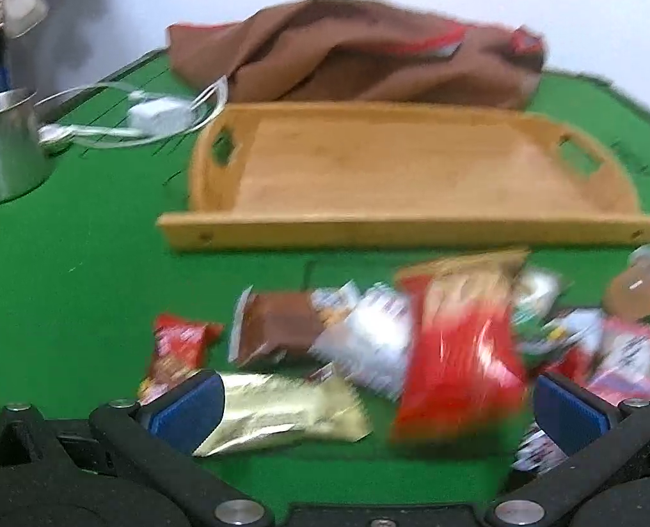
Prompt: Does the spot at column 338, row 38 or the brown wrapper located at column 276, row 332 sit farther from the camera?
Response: the spot at column 338, row 38

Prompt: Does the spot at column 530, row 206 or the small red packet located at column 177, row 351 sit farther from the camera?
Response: the spot at column 530, row 206

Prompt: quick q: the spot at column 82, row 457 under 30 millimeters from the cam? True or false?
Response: false

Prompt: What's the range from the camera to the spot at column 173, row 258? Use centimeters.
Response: 31.6 centimeters

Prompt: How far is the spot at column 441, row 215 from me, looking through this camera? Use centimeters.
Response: 30.9 centimeters

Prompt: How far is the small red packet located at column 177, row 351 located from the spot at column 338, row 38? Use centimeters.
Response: 38.5 centimeters

